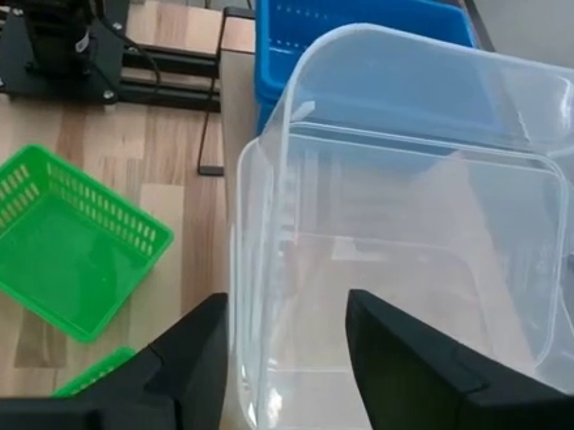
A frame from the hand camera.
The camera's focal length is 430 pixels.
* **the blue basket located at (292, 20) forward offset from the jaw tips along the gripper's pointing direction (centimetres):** 25.3
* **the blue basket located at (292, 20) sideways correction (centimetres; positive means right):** 2.2
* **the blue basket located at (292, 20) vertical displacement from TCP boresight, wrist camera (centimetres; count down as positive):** -9.5
